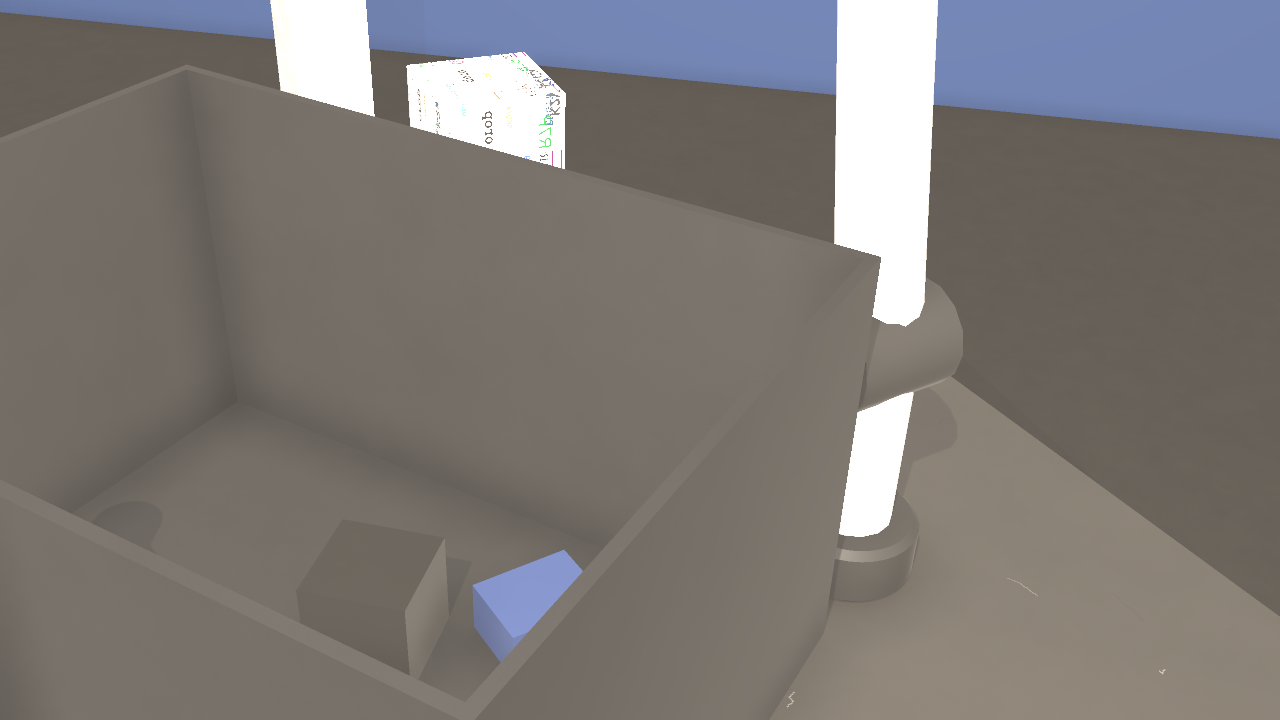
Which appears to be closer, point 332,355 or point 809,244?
point 809,244

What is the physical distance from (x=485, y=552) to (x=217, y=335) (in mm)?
221

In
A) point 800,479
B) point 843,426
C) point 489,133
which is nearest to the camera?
point 800,479

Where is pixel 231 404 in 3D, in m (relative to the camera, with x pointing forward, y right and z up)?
(0.826, -0.255, -0.028)

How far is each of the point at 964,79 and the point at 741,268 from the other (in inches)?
121.98

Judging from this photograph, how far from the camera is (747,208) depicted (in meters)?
2.981

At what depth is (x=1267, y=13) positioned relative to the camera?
3282mm

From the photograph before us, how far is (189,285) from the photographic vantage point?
763 millimetres

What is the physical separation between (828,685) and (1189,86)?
3.178m

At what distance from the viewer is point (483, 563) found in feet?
2.338

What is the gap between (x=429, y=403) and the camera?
0.742 metres

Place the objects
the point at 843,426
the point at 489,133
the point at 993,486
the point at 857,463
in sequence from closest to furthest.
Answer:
the point at 843,426 < the point at 857,463 < the point at 489,133 < the point at 993,486

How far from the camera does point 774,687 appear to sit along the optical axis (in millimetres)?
622

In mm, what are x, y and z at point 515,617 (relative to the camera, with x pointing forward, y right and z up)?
(639, -60, -124)

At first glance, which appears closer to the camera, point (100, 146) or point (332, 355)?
point (100, 146)

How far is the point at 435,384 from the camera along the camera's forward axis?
73.2cm

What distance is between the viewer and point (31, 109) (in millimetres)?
3298

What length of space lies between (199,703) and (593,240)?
29.7 centimetres

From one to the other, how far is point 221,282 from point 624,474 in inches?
10.92

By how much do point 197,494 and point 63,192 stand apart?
18.7cm

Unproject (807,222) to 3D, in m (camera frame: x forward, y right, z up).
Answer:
(2.933, 0.371, 0.305)

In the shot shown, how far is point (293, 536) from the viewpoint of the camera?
2.380ft

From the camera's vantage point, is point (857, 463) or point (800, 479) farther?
point (857, 463)
